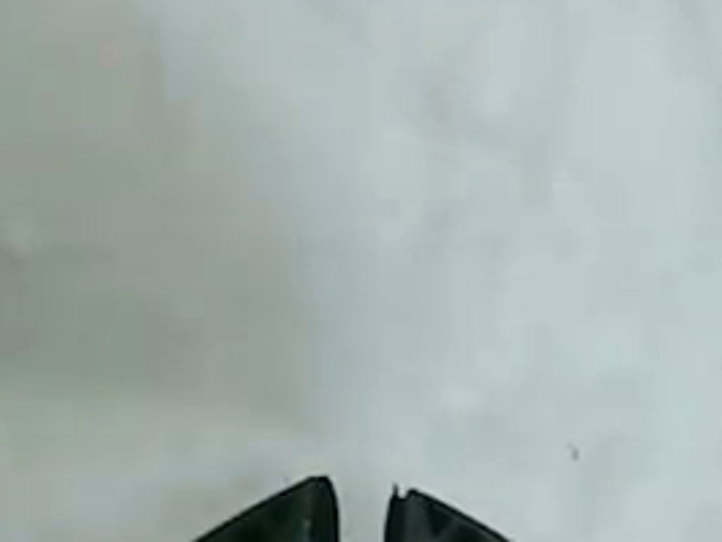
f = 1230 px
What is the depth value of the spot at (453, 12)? 11.9 centimetres
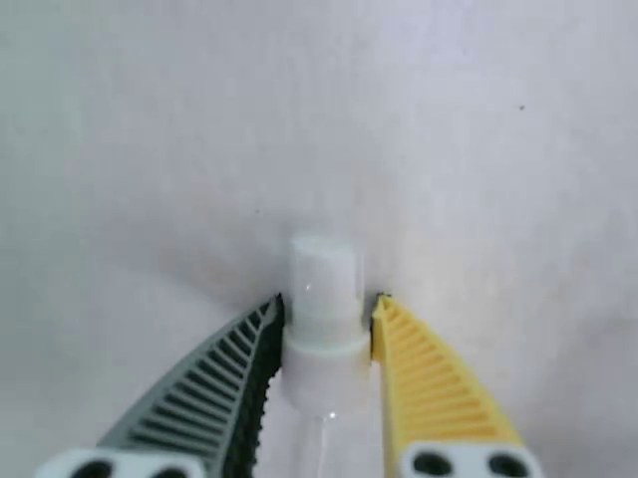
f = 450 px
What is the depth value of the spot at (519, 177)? 12.9 centimetres
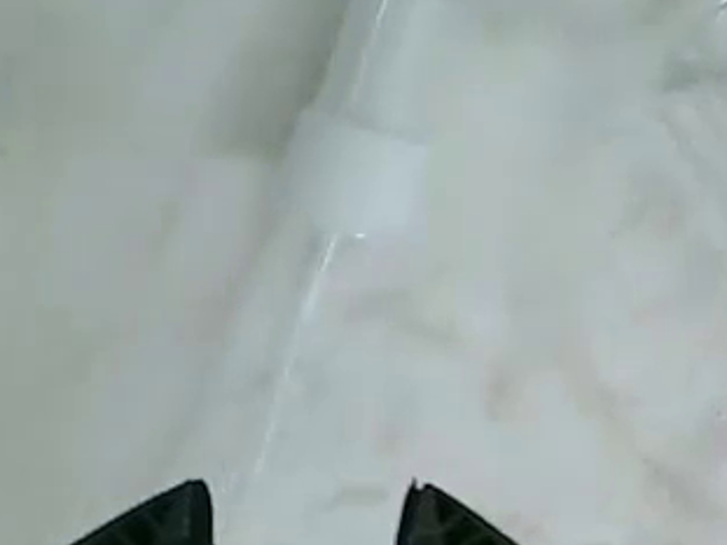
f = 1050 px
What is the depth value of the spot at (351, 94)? 18.5 centimetres
